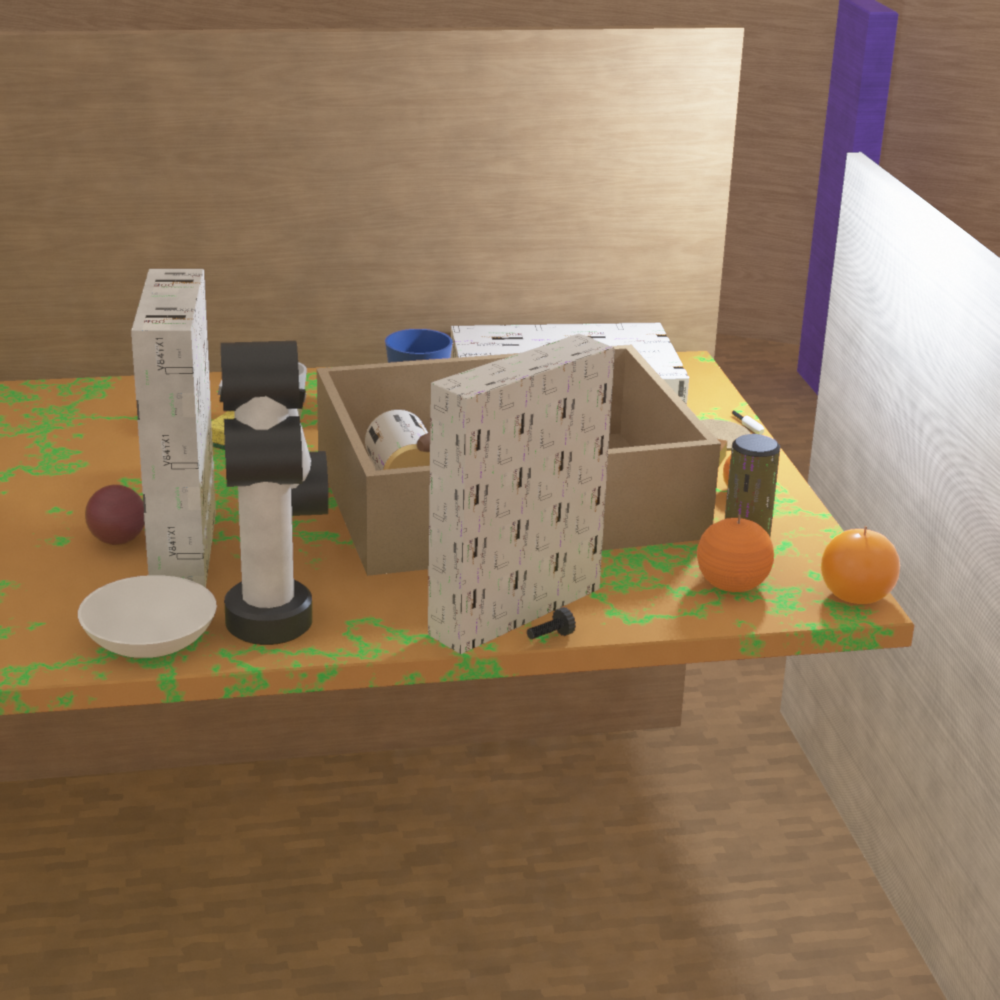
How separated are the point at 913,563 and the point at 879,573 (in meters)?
0.481

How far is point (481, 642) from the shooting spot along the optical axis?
1.779 metres

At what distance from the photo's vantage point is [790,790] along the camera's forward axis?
104.79 inches

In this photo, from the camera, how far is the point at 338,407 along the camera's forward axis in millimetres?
2003

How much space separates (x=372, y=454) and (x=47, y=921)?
2.696 feet

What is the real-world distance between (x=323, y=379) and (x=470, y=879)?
31.12 inches

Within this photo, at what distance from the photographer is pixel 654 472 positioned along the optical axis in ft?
6.366

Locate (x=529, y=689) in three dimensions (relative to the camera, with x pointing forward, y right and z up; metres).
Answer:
(2.721, 0.046, -0.294)

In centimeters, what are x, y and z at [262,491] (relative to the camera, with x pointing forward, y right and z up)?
(170.7, -23.1, 0.8)

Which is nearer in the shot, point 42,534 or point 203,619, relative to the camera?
point 203,619

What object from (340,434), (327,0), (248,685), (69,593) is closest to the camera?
(248,685)

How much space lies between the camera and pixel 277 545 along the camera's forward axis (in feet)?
5.703

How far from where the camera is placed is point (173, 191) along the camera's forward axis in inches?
89.30

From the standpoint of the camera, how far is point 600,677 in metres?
2.735

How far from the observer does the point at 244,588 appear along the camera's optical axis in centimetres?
177.0

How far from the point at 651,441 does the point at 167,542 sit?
62.2 centimetres

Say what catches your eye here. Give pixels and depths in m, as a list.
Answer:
- ball (115, 514): 1.906 m
- box (175, 423): 1.771 m

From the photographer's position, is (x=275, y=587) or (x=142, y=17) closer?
(x=275, y=587)
